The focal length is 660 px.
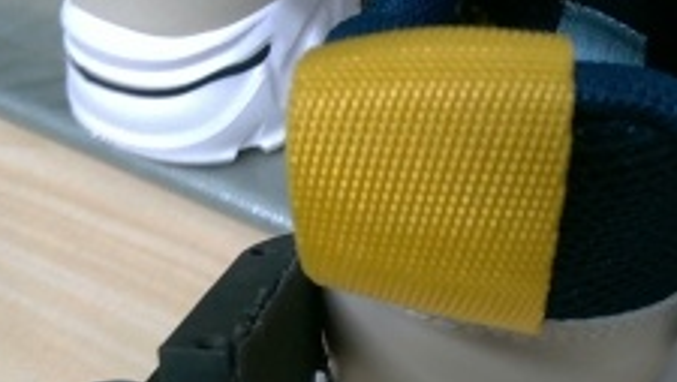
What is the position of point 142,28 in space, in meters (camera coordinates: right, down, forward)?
(-0.051, -0.043, 0.191)

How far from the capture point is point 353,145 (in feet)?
0.218

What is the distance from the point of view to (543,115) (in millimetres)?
61

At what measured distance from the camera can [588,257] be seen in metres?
0.067

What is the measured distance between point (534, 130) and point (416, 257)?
0.70 inches

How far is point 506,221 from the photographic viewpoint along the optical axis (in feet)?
0.211

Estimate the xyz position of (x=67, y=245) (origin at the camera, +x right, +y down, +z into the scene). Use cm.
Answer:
(-7.9, 1.7, 21.0)

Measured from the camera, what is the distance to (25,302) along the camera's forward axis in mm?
203

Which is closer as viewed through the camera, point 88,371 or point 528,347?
point 528,347

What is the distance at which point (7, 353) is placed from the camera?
0.194m

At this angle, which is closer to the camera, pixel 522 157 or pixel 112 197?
pixel 522 157

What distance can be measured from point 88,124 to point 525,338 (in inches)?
6.80

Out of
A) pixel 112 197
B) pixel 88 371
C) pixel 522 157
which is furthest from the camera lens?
pixel 112 197

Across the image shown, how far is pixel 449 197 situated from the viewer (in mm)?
65

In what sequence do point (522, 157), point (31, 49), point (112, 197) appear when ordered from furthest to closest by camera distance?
point (31, 49), point (112, 197), point (522, 157)

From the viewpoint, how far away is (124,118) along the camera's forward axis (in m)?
0.200

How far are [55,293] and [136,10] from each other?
0.273 feet

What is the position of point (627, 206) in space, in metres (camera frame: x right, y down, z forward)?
(0.030, 0.001, 0.065)

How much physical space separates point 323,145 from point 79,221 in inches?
6.53

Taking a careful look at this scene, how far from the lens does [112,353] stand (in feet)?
0.615

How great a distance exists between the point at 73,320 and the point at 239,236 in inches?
1.99

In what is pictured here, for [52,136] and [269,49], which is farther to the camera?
[52,136]
